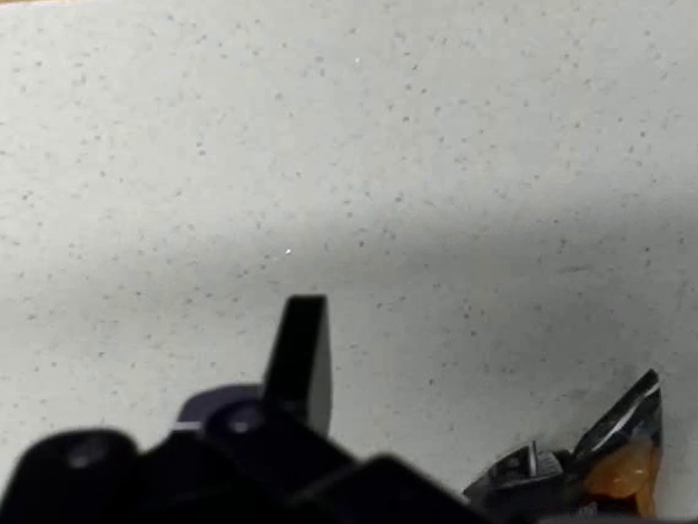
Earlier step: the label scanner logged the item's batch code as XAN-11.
i need the depth for the packet at <612, 474>
Tell me briefly.
Answer: The depth is 0.456 m.
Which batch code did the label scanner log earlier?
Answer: XAN-11
What is the distance between the spot at <513, 118> and the packet at <612, 474>, measured point to point? Tell me briefly.
Answer: Roughly 0.188 m in a straight line.
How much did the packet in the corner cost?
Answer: The photo can't tell us its price.
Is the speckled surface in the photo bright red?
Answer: No, it's pale grey.
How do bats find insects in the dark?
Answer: Many bats use echolocation, making calls and listening for the echoes.
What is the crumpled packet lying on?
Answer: A speckled surface.
